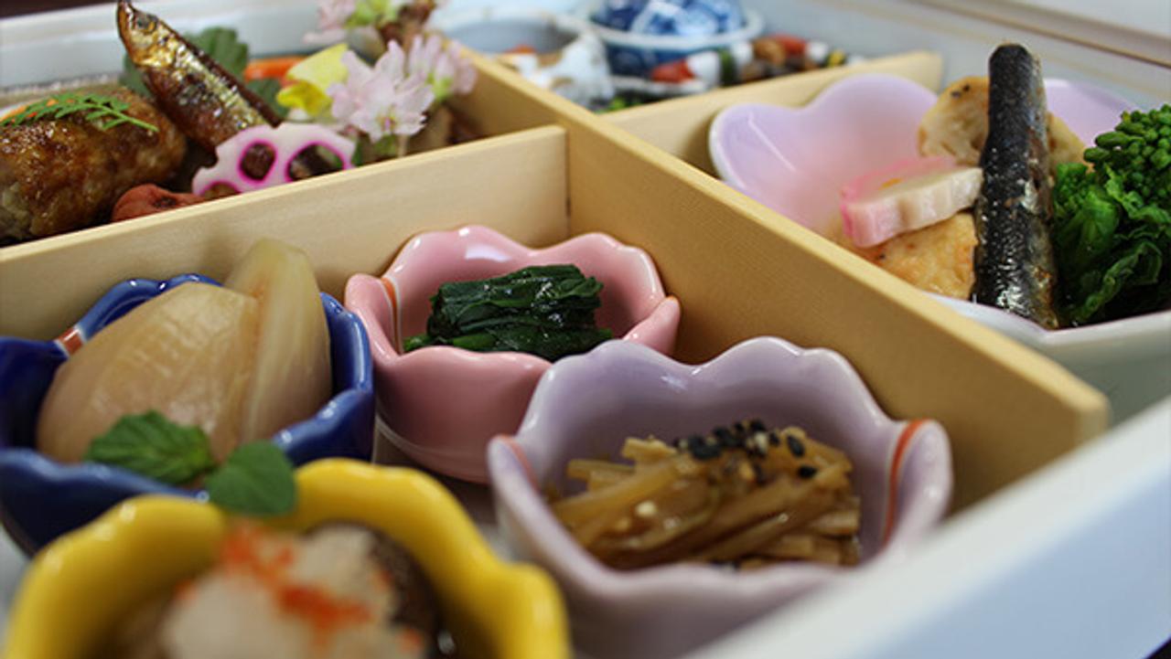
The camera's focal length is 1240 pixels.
Does the small grilled sardine near (1016,192) lie farther from the camera than the pink flower-shaped dish near (853,137)? Answer in JSON.
Answer: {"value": false}
Does the shredded vegetable garnish near (717,500) lie farther from the camera than the spot at pixel (390,266)? Answer in JSON.
Answer: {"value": false}
Does the spot at pixel (812,265) lie farther from the camera than the spot at pixel (187,516)? Answer in JSON.
Answer: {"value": true}
Estimate how far from the lens the green herb sprig near (195,459) is. (in meters) Answer in JSON.
Answer: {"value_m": 0.172}
I want to know how far the spot at pixel (791,544) is from the camera. (in meters) Answer in JSON.
Answer: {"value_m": 0.173}
